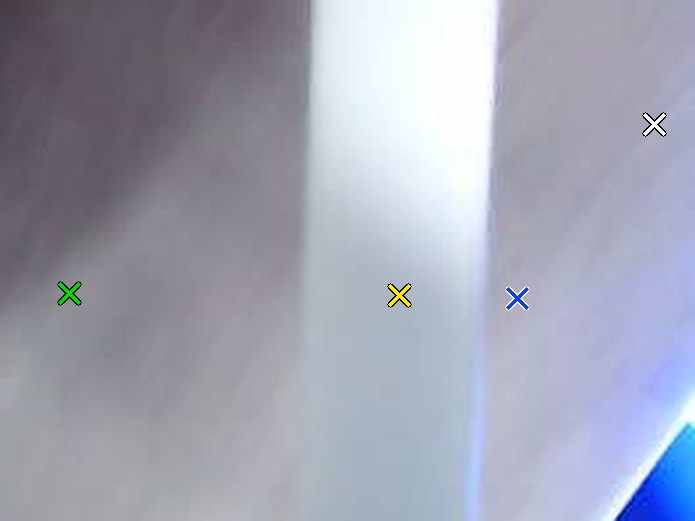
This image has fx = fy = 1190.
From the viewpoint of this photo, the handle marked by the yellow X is 110 mm away.
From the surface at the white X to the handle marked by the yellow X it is 155 mm.
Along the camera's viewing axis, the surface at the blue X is 253 mm out.
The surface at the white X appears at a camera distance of 250 mm.
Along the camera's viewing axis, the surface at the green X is 255 mm out.
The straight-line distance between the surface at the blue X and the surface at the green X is 95 mm.
